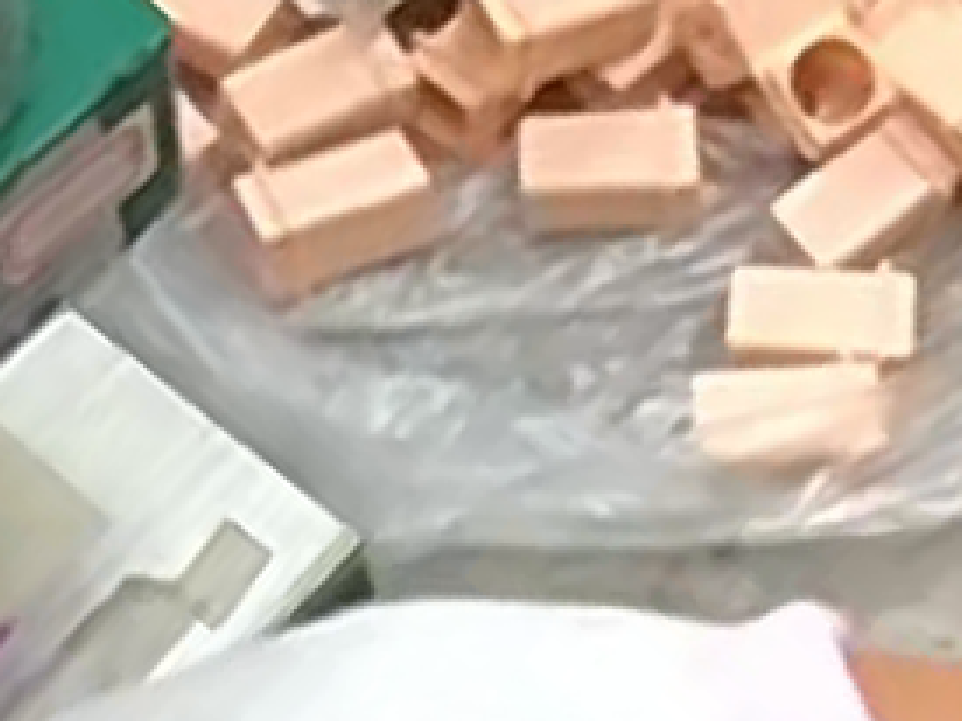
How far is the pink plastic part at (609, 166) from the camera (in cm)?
48.4
